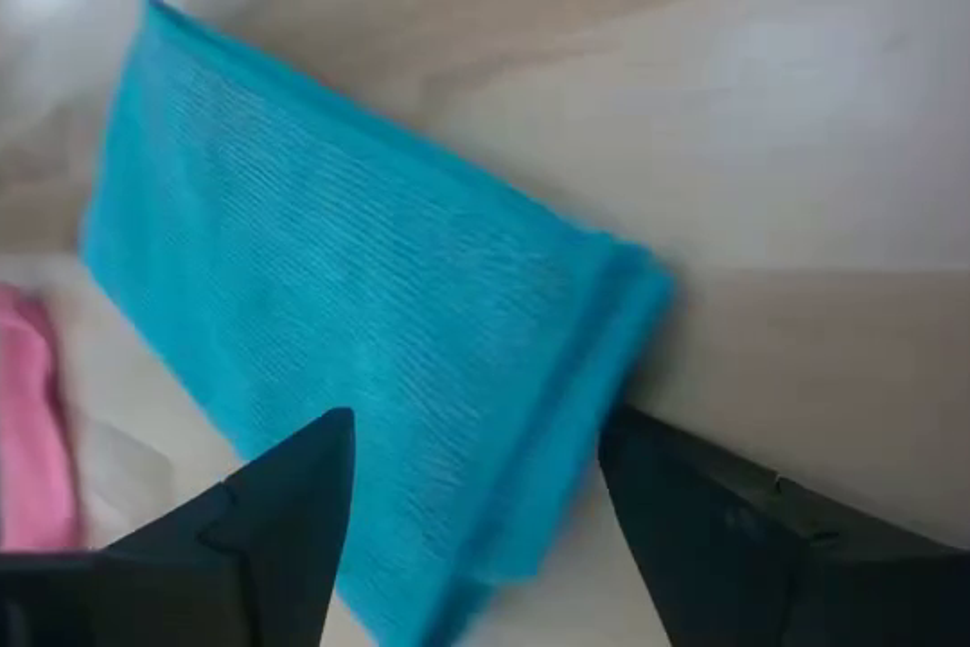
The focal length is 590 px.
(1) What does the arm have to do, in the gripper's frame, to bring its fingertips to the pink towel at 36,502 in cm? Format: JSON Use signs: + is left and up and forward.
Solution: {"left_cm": 26.9, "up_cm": -18.8, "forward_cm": 22.0}
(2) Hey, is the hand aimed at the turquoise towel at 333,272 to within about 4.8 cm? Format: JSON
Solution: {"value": true}
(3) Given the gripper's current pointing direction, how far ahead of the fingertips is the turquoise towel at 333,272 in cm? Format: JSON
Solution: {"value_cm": 4.1}
